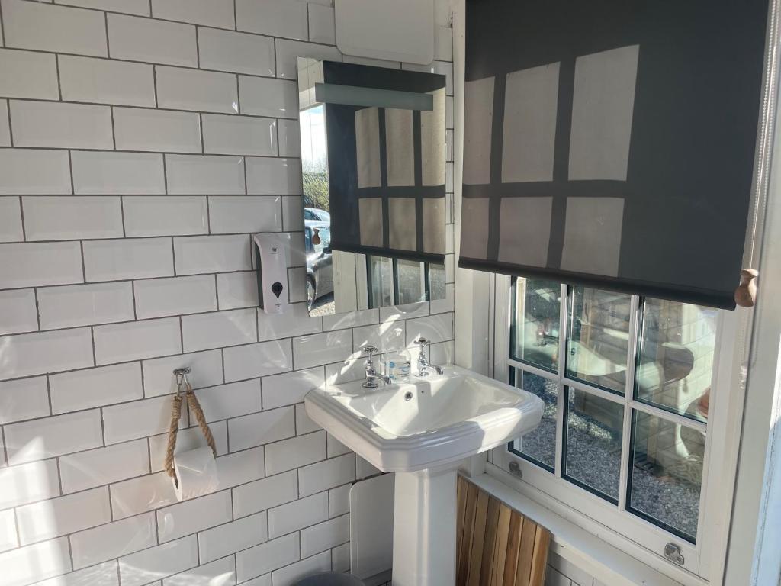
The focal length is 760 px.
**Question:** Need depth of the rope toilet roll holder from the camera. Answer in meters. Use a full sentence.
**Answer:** From the lens, the rope toilet roll holder is about 1.65 m away.

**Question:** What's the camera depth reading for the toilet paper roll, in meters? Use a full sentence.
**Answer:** The toilet paper roll is at a depth of 1.64 m.

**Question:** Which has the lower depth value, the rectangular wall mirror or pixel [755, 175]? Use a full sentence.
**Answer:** Between the rectangular wall mirror and pixel [755, 175], the one that comes first in depth is pixel [755, 175].

